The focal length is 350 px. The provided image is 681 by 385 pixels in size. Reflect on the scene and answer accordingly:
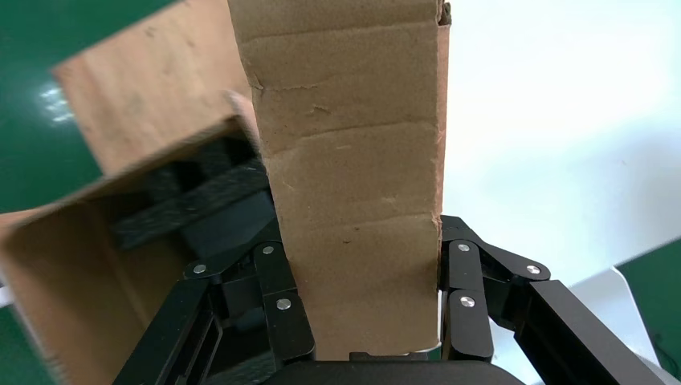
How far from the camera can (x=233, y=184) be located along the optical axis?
46.0 centimetres

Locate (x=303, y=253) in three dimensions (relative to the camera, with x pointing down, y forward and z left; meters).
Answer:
(0.020, 0.122, 0.013)

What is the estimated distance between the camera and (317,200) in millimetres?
113

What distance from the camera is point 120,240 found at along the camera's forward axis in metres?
0.470

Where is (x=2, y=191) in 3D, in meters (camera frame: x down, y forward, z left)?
(-0.008, 0.514, 0.503)

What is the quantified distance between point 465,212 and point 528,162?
0.383 feet

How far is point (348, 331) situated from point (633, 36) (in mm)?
592

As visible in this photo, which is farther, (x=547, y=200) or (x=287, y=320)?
(x=547, y=200)

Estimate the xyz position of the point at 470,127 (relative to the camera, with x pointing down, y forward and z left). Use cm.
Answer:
(-9.8, 49.4, -18.4)

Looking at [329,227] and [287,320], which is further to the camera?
[329,227]

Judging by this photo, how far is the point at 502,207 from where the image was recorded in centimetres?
51.9

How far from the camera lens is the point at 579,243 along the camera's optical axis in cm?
53.4

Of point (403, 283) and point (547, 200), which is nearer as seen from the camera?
point (403, 283)

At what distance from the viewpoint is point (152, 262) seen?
515 millimetres

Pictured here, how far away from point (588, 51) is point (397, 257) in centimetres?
52.9

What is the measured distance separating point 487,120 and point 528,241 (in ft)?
0.643

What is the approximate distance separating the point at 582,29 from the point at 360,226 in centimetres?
53.7

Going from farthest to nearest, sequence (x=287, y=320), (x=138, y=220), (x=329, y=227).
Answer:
(x=138, y=220) > (x=329, y=227) > (x=287, y=320)

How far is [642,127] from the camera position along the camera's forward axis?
50.3 centimetres

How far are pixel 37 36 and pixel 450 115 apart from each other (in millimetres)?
581

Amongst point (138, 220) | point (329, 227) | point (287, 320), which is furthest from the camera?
point (138, 220)

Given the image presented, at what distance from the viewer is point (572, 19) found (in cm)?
47.1

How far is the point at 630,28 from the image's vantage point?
476 millimetres
